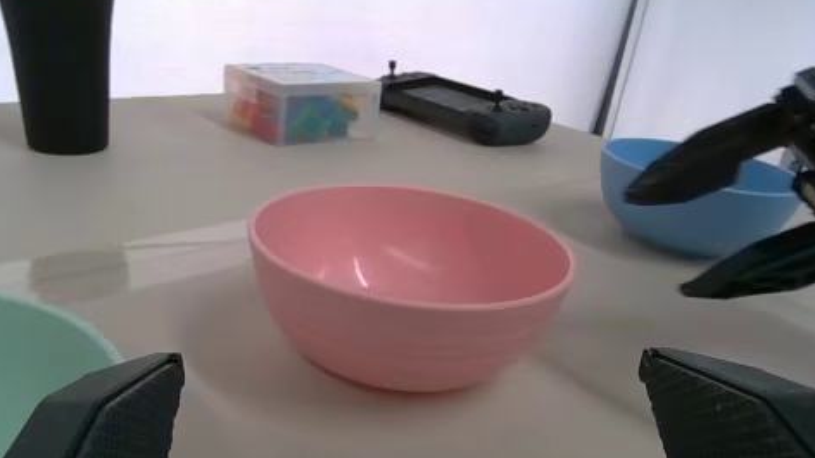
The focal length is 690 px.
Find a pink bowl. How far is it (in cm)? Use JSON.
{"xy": [410, 284], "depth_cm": 34.5}
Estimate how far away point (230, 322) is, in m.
0.32
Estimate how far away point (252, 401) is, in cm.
26.2
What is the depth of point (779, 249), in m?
0.27
